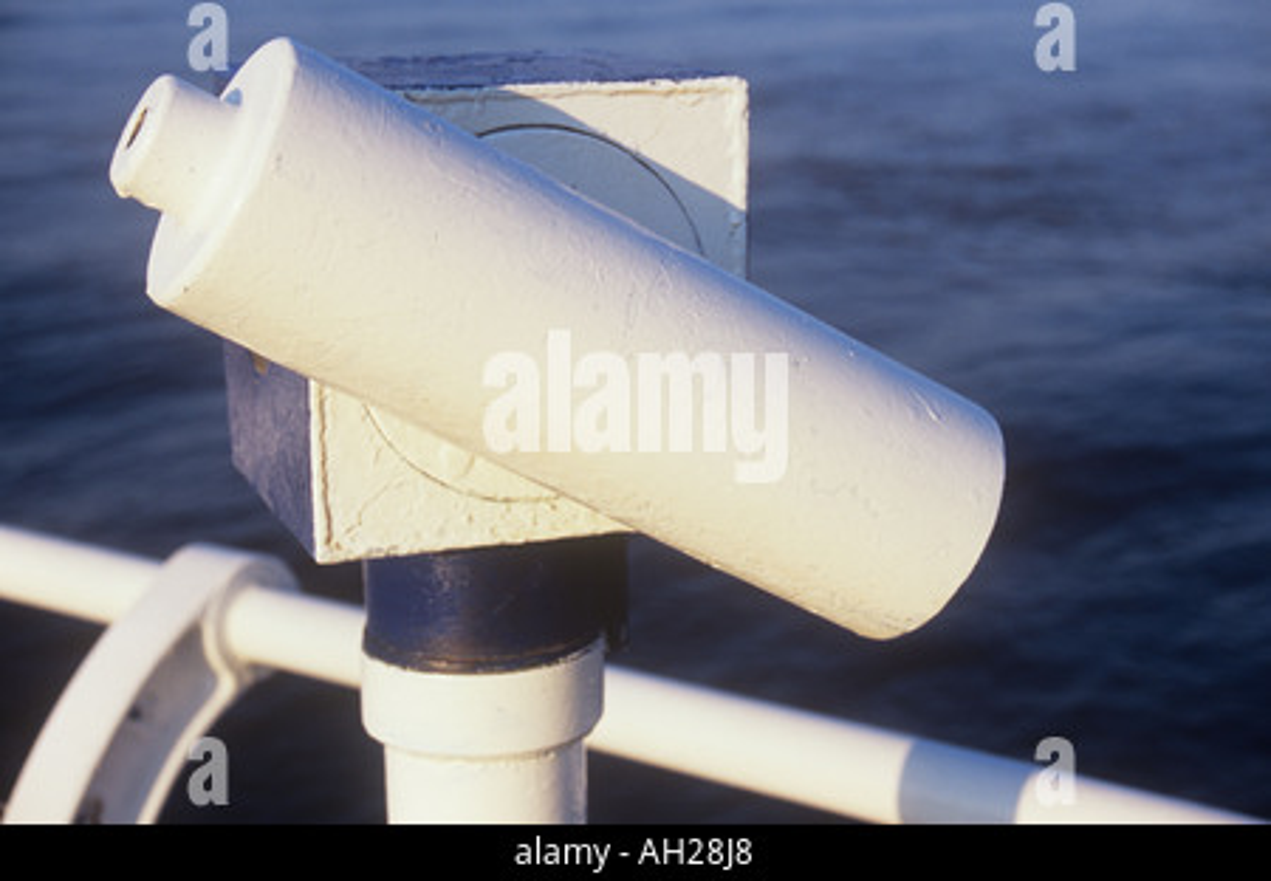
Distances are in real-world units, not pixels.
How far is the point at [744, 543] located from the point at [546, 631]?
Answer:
Approx. 0.7 feet
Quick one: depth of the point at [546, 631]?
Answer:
Approx. 5.8 feet
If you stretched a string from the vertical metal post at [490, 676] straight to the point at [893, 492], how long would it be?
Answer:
Approx. 1.0 feet
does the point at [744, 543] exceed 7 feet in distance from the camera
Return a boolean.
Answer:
False
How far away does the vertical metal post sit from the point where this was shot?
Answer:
Approx. 5.7 feet
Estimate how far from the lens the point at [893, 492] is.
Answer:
Approx. 5.2 feet
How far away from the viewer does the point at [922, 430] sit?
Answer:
Approx. 5.2 feet
